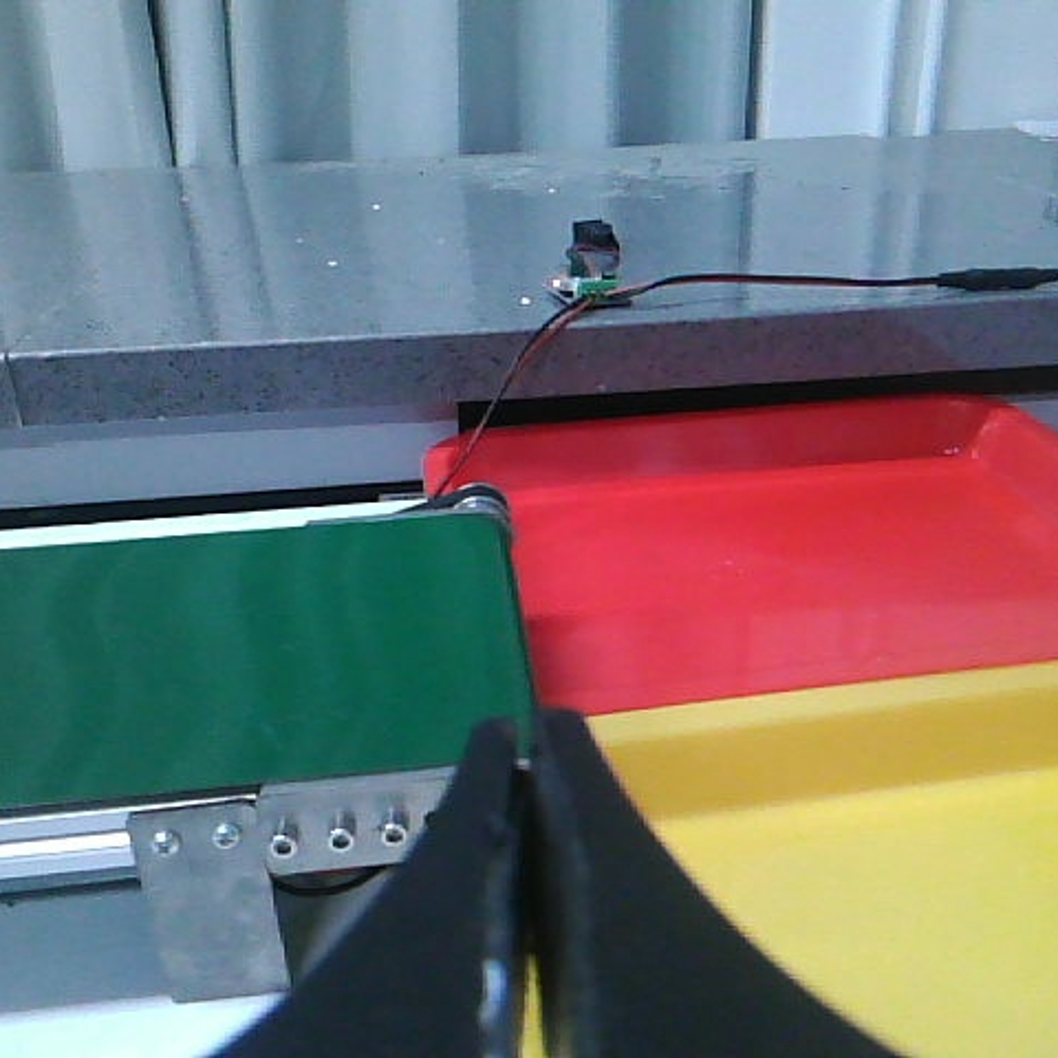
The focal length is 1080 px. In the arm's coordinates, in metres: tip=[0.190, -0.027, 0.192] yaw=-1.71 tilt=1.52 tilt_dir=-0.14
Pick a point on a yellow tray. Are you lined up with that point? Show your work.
Yellow tray: pixel (981, 858)
Where the gripper would land if lowered straight down: below the image
Gap right in the image ~ 0.130 m
Gap up in the image ~ 0.179 m
Image right, in the arm's axes = (cos(yaw), sin(yaw)) = (cos(-1.71), sin(-1.71)) = (-0.139, -0.990)
Image up, in the arm's axes = (-sin(yaw), cos(yaw)) = (0.990, -0.139)
Move = gap right * image right + gap up * image up = 0.130 * (-0.139, -0.990) + 0.179 * (0.990, -0.139) = (0.159, -0.154) m
Goal = tip + move = (0.190, -0.027) + (0.159, -0.154) = (0.349, -0.181) m
Length of the move = sqrt(0.159**2 + (-0.154)**2) = 0.221 m
Lined up (within 0.02 m)? 0.221 >= 0.02, so no
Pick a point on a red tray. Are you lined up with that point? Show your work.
Red tray: pixel (757, 549)
Where the gripper would land if lowered straight down: below the image
Gap right in the image ~ 0.101 m
Gap up in the image ~ 0.385 m
Image right, in the arm's axes = (cos(yaw), sin(yaw)) = (cos(-1.71), sin(-1.71)) = (-0.139, -0.990)
Image up, in the arm's axes = (-sin(yaw), cos(yaw)) = (0.990, -0.139)
Move = gap right * image right + gap up * image up = 0.101 * (-0.139, -0.990) + 0.385 * (0.990, -0.139) = (0.367, -0.154) m
Goal = tip + move = (0.190, -0.027) + (0.367, -0.154) = (0.557, -0.181) m
Length of the move = sqrt(0.367**2 + (-0.154)**2) = 0.398 m
Lined up (within 0.02 m)? 0.398 >= 0.02, so no
